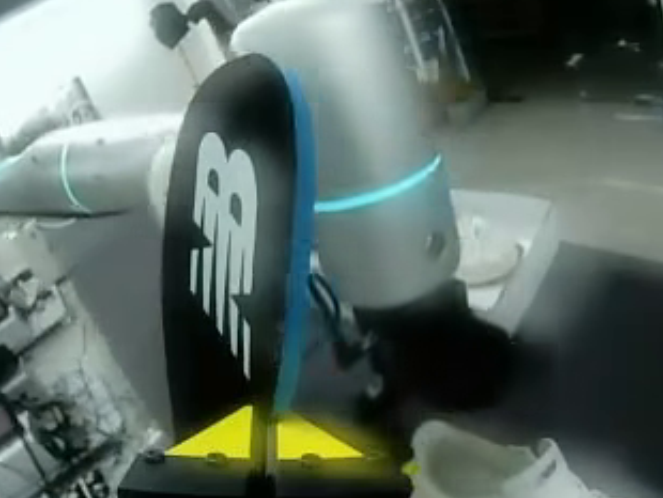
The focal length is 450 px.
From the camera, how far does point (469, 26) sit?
11.282ft

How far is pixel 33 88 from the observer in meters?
3.531

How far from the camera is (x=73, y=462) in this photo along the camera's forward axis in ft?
5.239

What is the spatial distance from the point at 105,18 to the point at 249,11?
1633mm

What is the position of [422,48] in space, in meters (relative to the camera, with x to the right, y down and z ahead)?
(0.768, -1.602, 3.347)

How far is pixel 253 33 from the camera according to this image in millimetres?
221

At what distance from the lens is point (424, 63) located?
3.375 meters

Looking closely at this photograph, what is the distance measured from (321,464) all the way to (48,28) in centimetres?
495.5

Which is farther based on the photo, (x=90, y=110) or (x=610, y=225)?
(x=610, y=225)

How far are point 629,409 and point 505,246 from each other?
1.121 feet

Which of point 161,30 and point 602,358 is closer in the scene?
point 602,358

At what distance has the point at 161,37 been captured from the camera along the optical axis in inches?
163.19

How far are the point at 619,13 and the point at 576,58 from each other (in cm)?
75.5

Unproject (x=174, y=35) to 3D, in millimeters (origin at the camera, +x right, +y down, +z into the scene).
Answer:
(-1607, -2280, 4202)

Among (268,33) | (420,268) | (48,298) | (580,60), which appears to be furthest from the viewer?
(580,60)

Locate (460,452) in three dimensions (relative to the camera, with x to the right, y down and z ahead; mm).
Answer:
(139, 207, 421)

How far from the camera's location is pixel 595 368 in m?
0.519

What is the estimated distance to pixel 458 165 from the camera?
2.918 metres

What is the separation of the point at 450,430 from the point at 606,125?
3042mm

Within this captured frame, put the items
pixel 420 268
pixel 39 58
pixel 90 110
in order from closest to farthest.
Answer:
pixel 420 268
pixel 90 110
pixel 39 58

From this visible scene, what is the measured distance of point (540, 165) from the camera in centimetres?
254.6

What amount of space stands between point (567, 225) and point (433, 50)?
2.046m

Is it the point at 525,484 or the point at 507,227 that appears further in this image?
the point at 507,227
